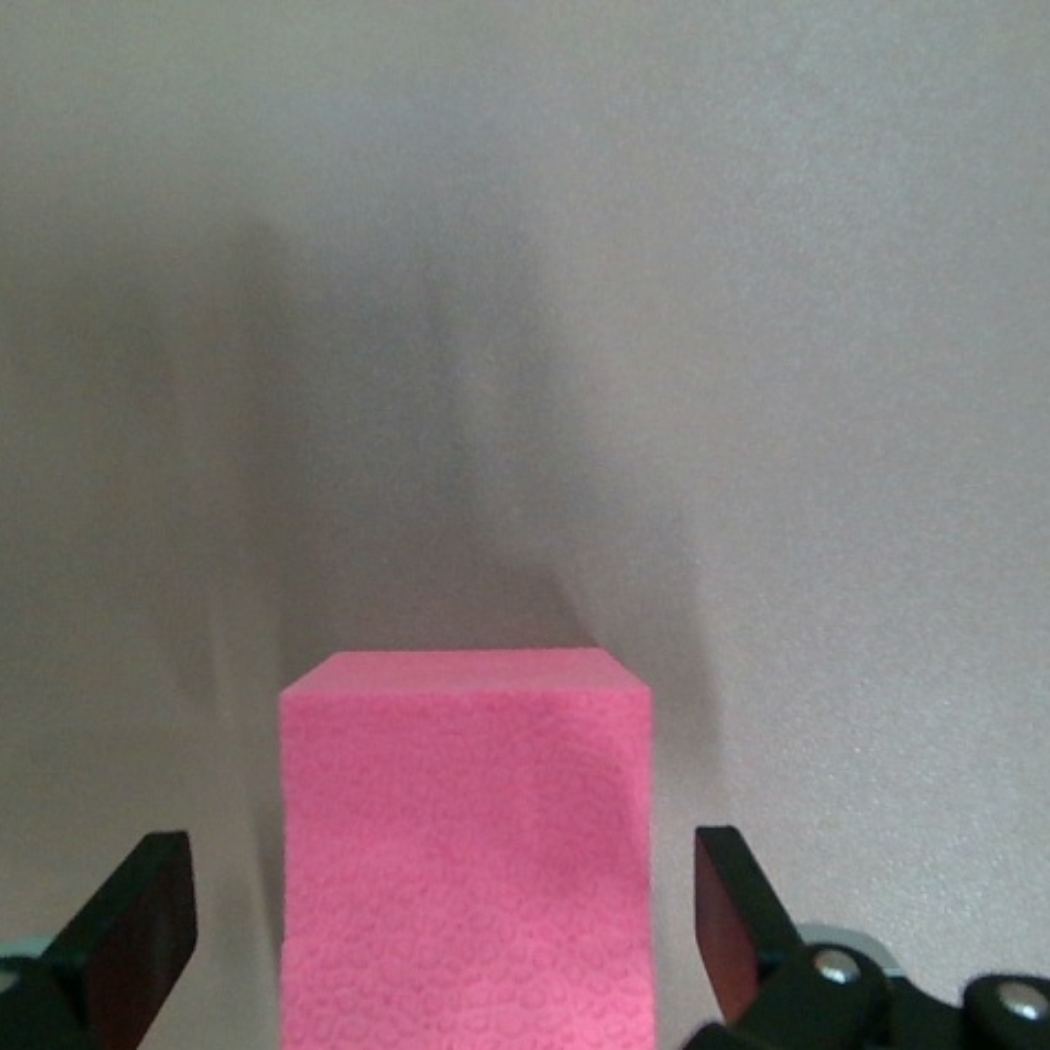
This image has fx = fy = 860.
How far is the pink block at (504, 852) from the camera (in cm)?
13.6
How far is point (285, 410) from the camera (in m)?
0.207
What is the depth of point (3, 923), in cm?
21.2
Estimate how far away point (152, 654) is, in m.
0.209
